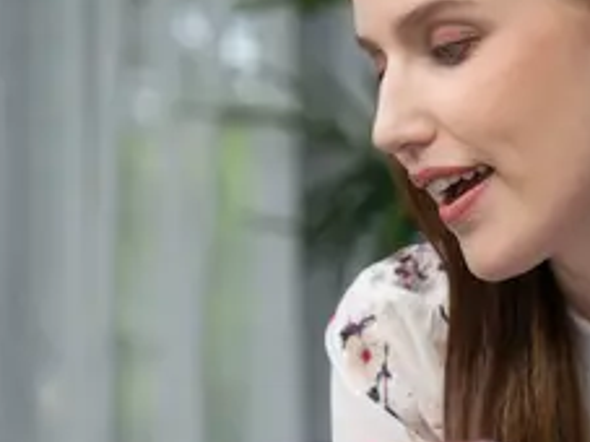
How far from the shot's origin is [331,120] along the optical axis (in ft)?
9.11

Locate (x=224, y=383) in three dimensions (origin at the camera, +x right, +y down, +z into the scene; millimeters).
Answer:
(-101, 232, 2903)

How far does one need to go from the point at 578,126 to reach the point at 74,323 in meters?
1.70

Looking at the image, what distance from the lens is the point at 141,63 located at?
288 centimetres

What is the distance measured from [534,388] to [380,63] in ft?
0.77

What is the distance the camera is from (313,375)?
2.96 metres

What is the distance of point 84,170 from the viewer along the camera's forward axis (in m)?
2.81

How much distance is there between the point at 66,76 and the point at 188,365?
1.41 feet

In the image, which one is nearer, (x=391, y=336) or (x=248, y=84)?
(x=391, y=336)

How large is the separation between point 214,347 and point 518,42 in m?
1.81

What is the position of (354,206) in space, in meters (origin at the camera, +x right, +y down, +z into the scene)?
(0.08, -0.02, 2.78)

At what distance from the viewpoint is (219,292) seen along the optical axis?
2.90 m

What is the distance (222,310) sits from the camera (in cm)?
290

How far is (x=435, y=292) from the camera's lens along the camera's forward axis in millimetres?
1348

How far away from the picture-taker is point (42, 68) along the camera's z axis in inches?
111

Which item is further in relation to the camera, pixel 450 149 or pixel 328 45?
pixel 328 45

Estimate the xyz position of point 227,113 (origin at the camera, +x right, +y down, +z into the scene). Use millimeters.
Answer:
(-91, -146, 2770)

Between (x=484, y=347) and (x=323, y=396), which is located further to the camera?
(x=323, y=396)

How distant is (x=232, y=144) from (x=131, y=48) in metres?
0.20

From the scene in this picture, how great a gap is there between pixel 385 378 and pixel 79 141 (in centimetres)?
156

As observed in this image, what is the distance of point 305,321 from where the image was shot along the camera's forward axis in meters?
2.96
